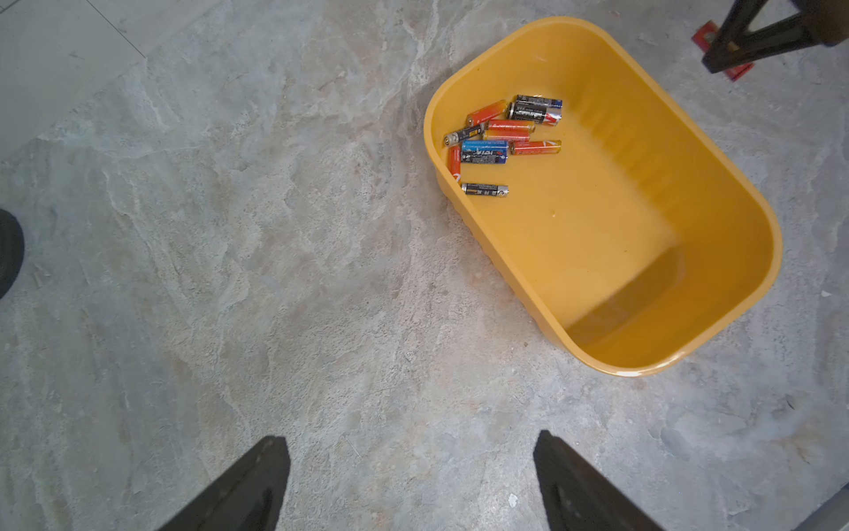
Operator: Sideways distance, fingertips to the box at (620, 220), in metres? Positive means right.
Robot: 0.181
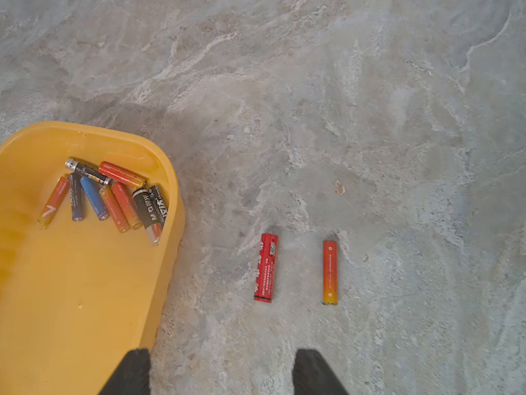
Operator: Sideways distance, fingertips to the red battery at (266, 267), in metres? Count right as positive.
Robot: 0.034
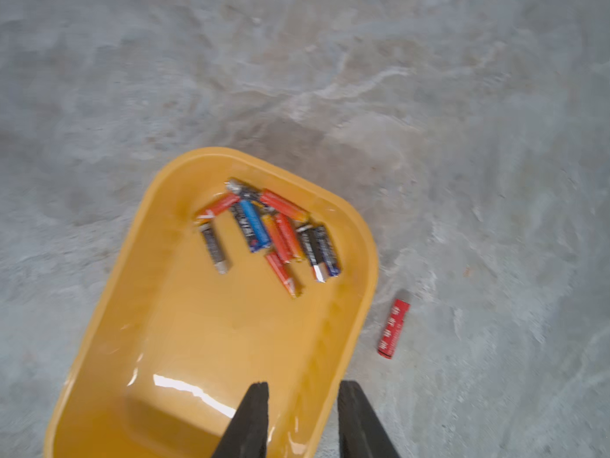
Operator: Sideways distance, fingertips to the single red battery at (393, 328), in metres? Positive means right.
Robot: 0.078
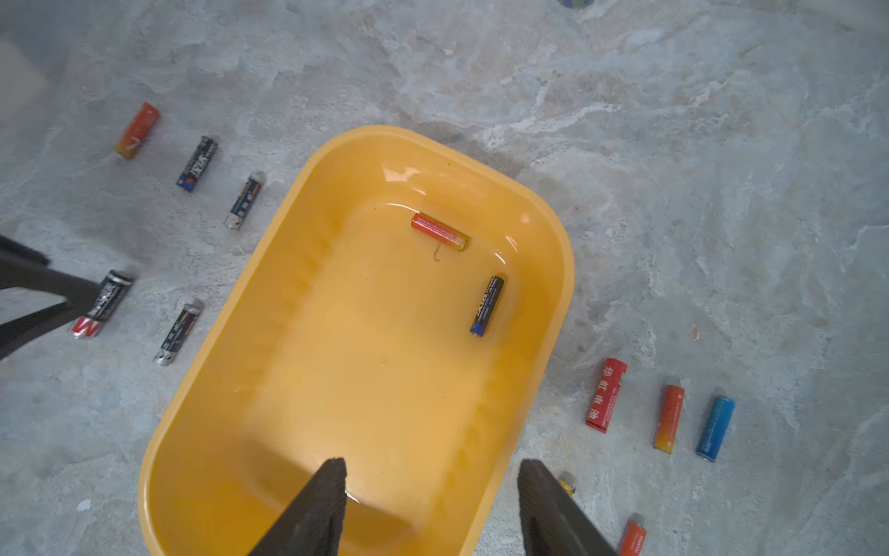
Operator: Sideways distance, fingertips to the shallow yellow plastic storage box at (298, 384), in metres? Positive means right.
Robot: -0.097
